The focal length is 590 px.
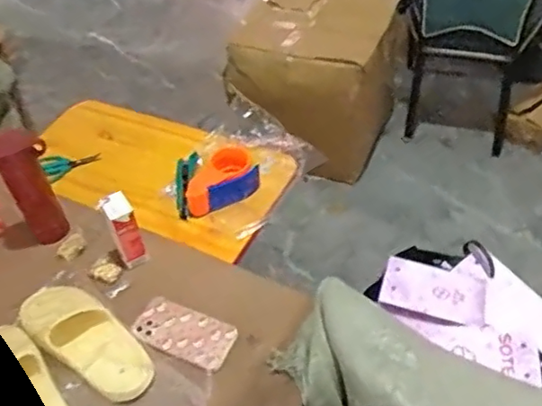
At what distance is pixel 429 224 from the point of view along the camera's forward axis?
1733mm

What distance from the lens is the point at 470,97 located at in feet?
6.644

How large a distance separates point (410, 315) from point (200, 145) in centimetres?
51.8

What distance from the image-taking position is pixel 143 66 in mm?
2263

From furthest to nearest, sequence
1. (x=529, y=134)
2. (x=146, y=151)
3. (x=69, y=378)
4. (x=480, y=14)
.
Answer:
(x=529, y=134)
(x=480, y=14)
(x=146, y=151)
(x=69, y=378)

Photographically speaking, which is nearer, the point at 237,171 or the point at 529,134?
the point at 237,171

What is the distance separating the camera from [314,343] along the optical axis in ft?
2.825

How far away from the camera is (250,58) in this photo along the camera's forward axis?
1.692m

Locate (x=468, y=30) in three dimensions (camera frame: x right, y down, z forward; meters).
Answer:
(0.563, -0.493, 1.676)

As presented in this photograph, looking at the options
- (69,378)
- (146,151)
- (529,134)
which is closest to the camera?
(69,378)

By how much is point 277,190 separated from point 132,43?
1357 millimetres

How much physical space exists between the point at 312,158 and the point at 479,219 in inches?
31.01

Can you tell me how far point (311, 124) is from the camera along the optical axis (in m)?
1.815

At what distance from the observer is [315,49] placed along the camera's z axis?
1.776 meters

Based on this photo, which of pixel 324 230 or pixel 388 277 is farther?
pixel 324 230

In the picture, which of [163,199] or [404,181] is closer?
[163,199]

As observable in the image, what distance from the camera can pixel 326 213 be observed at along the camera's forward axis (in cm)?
183.0

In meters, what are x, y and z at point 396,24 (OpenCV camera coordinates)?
(0.403, -0.571, 1.886)

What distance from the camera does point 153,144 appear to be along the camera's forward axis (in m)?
1.199

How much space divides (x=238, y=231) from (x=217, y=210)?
0.064 metres

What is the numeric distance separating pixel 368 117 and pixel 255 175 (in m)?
0.803

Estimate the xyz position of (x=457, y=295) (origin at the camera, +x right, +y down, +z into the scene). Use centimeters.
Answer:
(32.1, 16.0, 101.0)

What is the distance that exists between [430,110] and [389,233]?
0.555m
